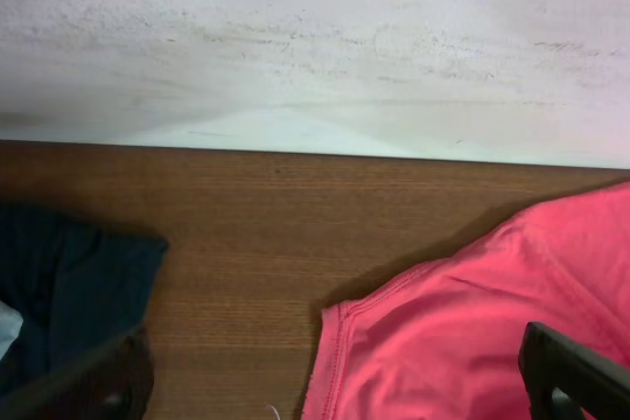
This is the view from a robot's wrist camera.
[INFO] remaining TCP advance to the dark garment at 70,272 (millimeters): 109
[INFO] the dark garment at 70,272 side-to-side offset from the fingertips (millimeters; use signs: + is right): -156
[INFO] the T-shirt at 590,267 left or right of hand: right
